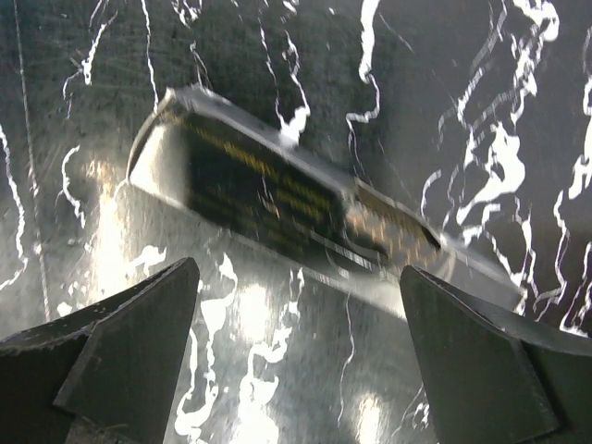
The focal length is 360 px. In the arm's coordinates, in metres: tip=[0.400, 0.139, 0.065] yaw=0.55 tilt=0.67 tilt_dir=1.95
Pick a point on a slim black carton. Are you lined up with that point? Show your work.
Slim black carton: at (277, 199)
Where the gripper would land if lowered vertically: (292, 265)
Gap right in the picture ≈ -0.006 m
Gap up in the picture ≈ 0.029 m
Picture right, in the arm's axes = (cos(yaw), sin(yaw)) = (cos(0.55), sin(0.55)) = (0.853, 0.523)
Picture up, in the arm's axes = (-sin(yaw), cos(yaw)) = (-0.523, 0.853)
Move = gap right * picture right + gap up * picture up = -0.006 * (0.853, 0.523) + 0.029 * (-0.523, 0.853) = (-0.020, 0.022) m
New position = tip + move = (0.400, 0.139) + (-0.020, 0.022) = (0.380, 0.161) m
Length of the move = sqrt((-0.020)^2 + 0.022^2) = 0.030 m
Lined up (within 0.02 m)? 0.030 >= 0.02, so no
